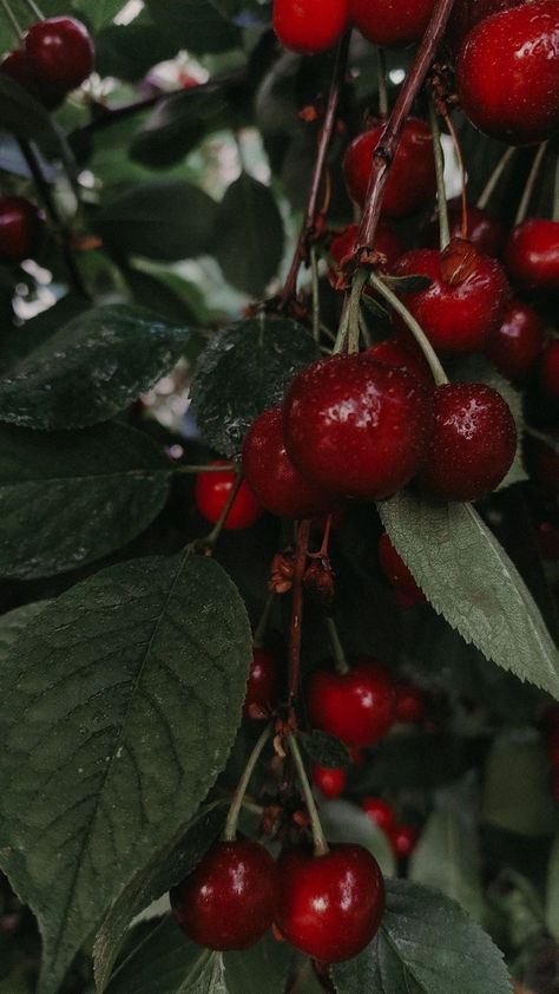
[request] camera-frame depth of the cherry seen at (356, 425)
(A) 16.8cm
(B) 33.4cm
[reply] A
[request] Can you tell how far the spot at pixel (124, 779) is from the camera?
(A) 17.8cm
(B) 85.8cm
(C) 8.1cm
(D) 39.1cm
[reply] A
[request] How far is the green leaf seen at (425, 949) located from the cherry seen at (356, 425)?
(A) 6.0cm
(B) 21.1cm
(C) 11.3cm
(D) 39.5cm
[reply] C
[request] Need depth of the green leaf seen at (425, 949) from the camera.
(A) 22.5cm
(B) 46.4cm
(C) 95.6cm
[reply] A
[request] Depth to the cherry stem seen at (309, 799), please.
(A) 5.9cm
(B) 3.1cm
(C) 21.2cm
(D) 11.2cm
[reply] C
